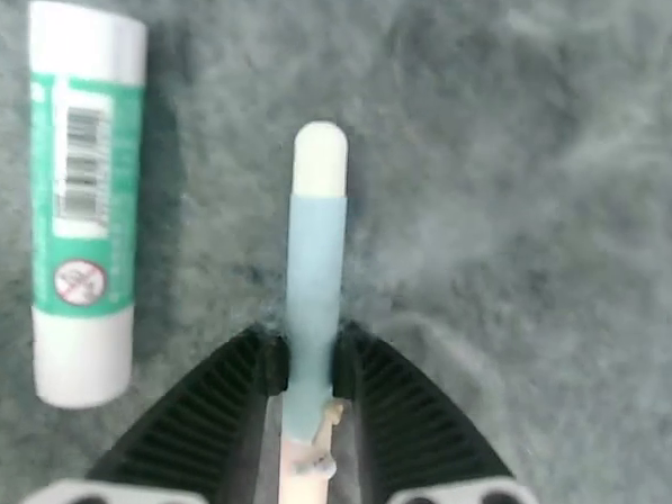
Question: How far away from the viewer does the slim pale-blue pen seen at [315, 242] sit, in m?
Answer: 0.116

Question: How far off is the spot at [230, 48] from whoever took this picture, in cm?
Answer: 10.6

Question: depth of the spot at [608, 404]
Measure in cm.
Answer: 12.8

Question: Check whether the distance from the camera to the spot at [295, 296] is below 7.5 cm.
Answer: No

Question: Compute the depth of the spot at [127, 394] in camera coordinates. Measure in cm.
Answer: 13.1

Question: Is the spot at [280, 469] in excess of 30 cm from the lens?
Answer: No

